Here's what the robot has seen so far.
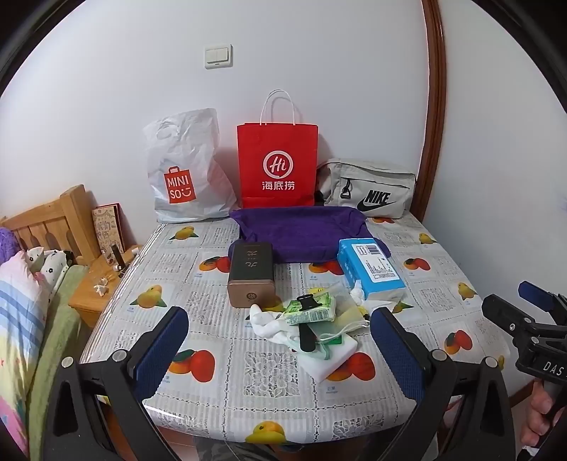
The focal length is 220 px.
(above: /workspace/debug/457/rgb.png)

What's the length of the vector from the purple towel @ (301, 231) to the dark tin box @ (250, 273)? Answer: 10.4 inches
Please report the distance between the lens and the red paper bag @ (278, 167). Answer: 23.7 inches
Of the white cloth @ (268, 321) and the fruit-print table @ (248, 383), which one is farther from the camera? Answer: the white cloth
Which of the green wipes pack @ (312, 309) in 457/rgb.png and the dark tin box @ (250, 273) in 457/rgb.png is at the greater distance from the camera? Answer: the dark tin box
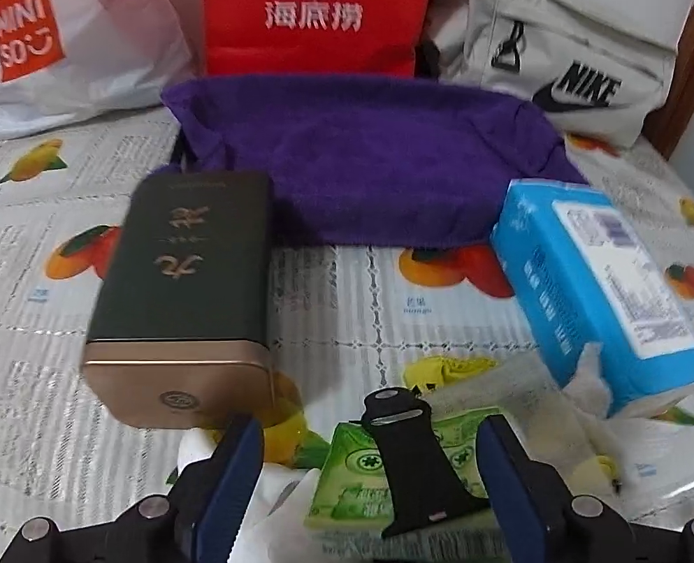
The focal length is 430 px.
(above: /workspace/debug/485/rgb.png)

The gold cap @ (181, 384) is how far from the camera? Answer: 6.2 inches
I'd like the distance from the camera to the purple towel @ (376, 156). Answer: 13.9 inches
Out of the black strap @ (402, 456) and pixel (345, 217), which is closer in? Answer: the black strap @ (402, 456)
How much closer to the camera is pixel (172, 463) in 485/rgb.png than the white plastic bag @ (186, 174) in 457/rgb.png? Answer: 13.1 inches
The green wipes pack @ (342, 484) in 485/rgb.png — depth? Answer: 5.3 inches
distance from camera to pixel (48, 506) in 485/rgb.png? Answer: 5.8 inches
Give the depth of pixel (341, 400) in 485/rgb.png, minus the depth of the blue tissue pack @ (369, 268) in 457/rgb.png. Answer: -7.1 inches
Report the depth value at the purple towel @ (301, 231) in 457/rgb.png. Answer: 23.4 inches
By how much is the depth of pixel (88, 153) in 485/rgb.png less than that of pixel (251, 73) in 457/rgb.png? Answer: 7.6 inches
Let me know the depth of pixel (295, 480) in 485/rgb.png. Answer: 6.4 inches
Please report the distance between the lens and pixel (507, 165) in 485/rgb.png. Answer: 14.8 inches
